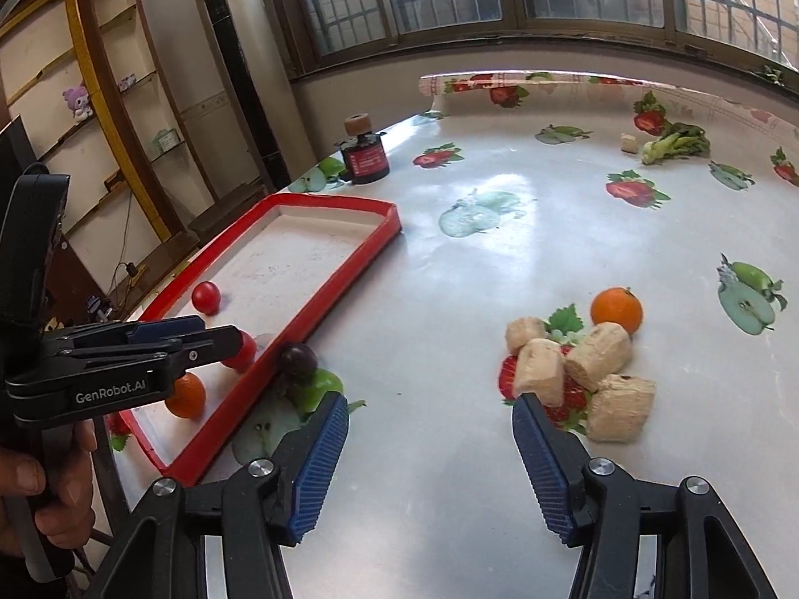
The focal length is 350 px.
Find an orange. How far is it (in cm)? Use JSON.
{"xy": [613, 305], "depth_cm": 18.9}
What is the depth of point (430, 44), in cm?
120.8
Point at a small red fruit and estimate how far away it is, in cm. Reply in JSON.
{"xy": [205, 298], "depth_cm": 28.8}
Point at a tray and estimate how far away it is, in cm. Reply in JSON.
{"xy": [291, 257], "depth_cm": 33.8}
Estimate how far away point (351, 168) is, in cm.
43.2
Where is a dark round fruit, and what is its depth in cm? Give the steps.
Position in the image: (297, 359)
Edges: (280, 352), (317, 368)
Apparent size = √((317 − 280)² + (368 − 352)²) = 40 px
Actual size ≈ 2.6 cm
Distance = focal length × actual size ÷ apparent size = 350 × 2.6 ÷ 40 = 22.8 cm
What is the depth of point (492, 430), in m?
0.182
